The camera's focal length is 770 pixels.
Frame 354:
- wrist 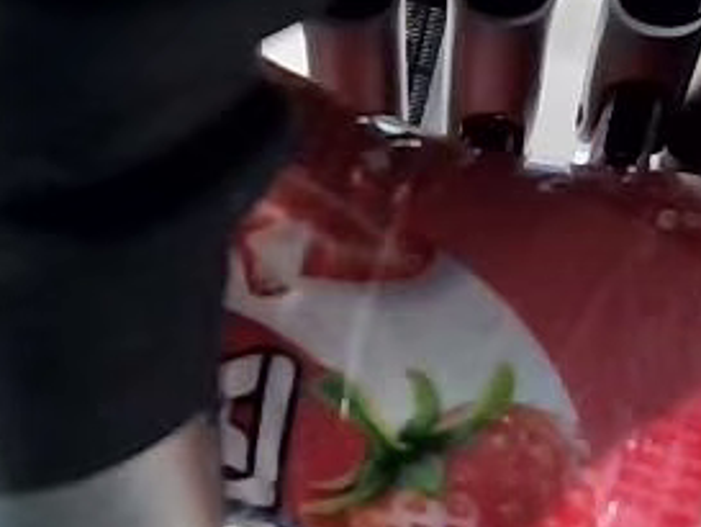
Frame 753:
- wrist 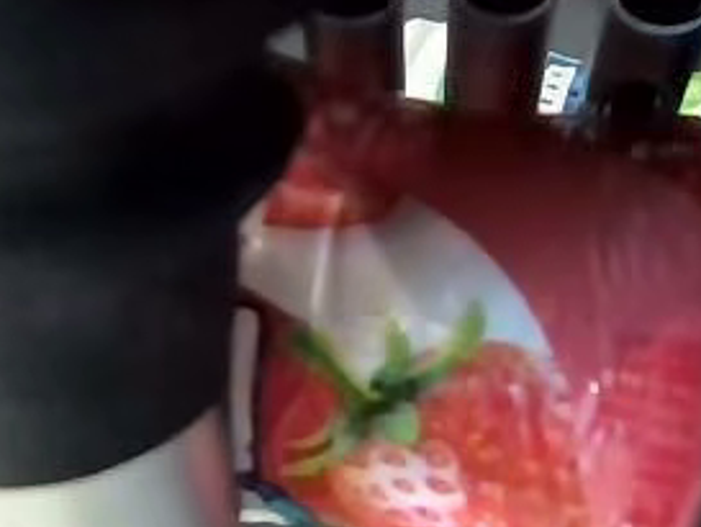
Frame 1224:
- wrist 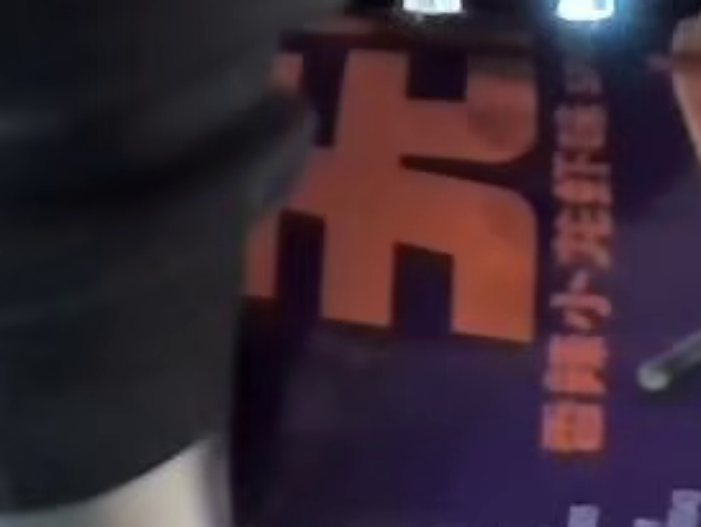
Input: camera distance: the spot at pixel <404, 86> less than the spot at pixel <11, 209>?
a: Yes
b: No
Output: b
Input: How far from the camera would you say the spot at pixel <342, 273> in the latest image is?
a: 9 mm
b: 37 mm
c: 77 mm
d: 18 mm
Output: c
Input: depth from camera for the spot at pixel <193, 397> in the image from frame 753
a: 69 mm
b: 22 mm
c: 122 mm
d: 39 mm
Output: a
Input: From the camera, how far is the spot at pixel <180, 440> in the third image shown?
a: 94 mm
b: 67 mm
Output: b
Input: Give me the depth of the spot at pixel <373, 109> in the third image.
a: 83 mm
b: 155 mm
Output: a
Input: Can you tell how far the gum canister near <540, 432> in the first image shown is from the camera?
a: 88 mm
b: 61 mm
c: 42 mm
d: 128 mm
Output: a
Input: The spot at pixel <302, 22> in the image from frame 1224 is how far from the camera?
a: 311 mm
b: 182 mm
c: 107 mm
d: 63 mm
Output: d
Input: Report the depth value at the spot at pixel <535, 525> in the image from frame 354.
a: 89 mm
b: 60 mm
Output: a
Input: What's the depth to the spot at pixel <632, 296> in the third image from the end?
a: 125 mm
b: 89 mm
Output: b
